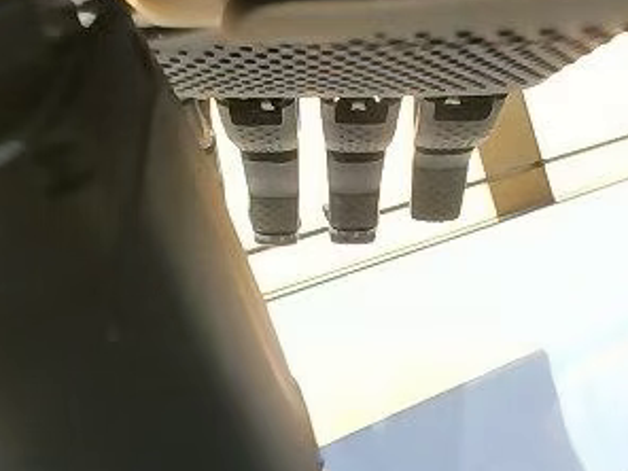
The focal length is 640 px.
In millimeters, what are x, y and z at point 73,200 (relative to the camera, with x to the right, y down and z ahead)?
(-18, -3, 49)

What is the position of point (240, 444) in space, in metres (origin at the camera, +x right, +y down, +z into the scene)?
(-0.007, 0.021, 0.061)

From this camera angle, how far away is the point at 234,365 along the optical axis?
6.1 centimetres

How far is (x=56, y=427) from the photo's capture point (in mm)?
55

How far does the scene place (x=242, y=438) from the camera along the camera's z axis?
0.202ft

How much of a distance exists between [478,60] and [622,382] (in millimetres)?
124

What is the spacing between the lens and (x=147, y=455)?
0.190 feet

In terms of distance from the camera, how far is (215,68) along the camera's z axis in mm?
84

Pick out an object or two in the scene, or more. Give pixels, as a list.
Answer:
- white tabletop [467, 412]

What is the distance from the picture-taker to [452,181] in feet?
0.516

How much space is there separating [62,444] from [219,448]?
1.5cm

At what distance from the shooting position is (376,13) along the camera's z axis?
0.221 feet

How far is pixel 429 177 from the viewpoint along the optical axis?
0.519ft
